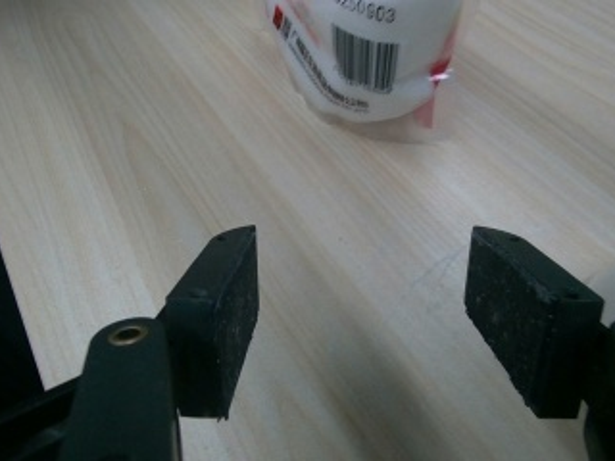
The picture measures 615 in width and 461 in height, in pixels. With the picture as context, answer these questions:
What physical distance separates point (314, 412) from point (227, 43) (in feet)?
0.624

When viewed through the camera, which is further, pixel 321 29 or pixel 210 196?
pixel 210 196

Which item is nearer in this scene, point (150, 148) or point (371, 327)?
point (371, 327)

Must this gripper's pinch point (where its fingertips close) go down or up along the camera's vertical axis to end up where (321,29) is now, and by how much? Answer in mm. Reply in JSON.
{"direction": "up", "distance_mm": 76}

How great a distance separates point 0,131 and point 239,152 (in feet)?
0.407

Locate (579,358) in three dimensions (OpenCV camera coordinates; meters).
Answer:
(0.046, 0.022, 0.068)

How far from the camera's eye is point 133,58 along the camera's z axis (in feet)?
0.751

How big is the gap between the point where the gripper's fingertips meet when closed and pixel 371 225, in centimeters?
5.3

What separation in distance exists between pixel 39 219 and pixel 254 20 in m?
0.151

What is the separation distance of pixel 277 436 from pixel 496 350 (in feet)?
0.253

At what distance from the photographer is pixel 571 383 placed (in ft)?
0.228

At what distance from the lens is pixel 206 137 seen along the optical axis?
0.639 ft

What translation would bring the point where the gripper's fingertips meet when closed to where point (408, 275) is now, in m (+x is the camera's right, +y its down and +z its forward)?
(0.022, 0.010, 0.039)

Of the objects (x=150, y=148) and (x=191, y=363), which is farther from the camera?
(x=150, y=148)

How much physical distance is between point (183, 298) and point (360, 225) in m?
0.103

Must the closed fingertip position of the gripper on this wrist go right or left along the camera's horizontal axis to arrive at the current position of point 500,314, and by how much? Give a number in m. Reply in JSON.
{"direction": "right", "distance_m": 0.025}

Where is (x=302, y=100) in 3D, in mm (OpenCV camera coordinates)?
(-2, -62, 200)

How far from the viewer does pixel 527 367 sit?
73 mm

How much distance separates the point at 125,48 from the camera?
0.766 ft

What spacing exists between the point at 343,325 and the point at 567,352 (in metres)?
0.084

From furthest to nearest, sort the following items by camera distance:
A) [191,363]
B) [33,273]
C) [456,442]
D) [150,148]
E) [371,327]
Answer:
[150,148]
[33,273]
[371,327]
[456,442]
[191,363]

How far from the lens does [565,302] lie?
0.066 m

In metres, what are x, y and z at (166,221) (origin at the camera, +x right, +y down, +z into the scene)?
(-0.058, -0.004, 0.174)

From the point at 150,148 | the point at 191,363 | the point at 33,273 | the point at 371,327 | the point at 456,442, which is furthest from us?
the point at 150,148

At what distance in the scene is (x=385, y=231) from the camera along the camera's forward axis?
6.34 inches

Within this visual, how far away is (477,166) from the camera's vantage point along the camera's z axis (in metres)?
0.171

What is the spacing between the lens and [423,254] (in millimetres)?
154
